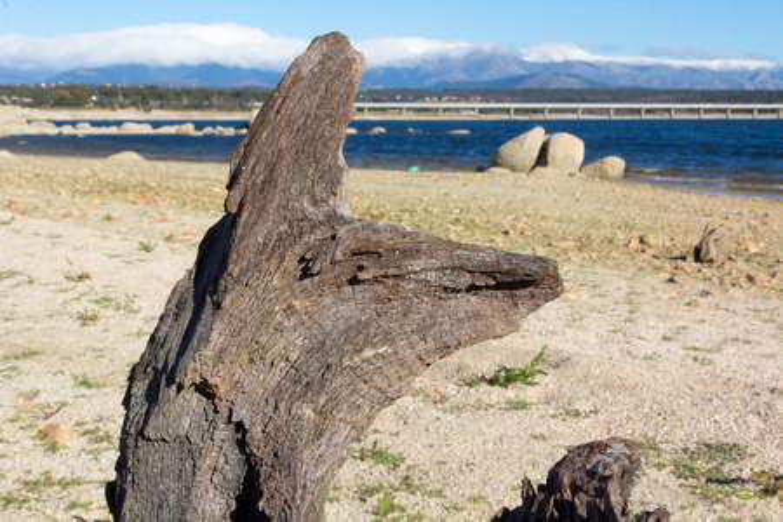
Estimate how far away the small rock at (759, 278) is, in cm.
942.2
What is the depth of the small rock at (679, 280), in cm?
931.2
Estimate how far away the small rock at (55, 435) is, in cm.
473.4
